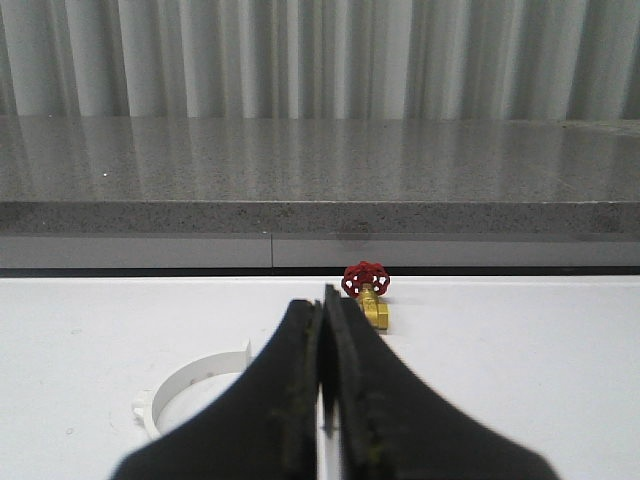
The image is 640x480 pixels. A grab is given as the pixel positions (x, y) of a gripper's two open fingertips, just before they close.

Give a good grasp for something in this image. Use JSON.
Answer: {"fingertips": [[155, 375], [194, 397]]}

